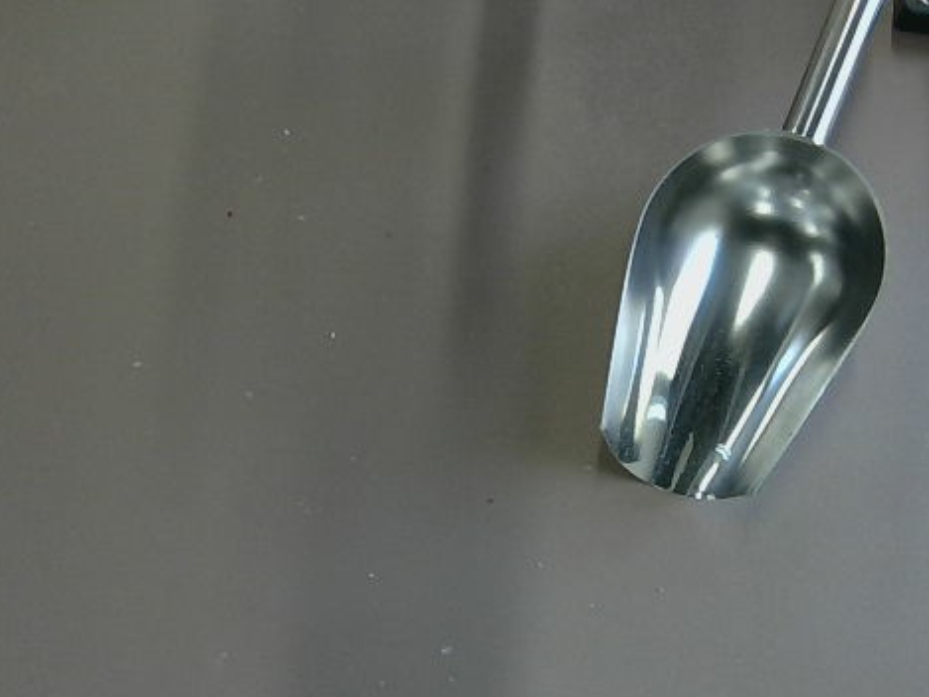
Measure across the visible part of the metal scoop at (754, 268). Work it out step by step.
Physical span ≈ 21.0 cm
Edge pixels: (688, 495), (832, 5)
Span in the image = √((832 − 688)² + (495 − 5)²) = 511 px
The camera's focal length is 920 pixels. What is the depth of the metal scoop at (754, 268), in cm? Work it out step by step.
Depth = focal length × physical span / span in the image = 920 × 21.0 / 511 = 37.8 cm
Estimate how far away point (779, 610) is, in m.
0.380
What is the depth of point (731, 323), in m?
0.381
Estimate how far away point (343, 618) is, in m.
0.377
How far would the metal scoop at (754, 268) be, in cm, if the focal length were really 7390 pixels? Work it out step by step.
Depth = focal length × physical span / span in the image = 7390 × 21.0 / 511 = 303.7 cm
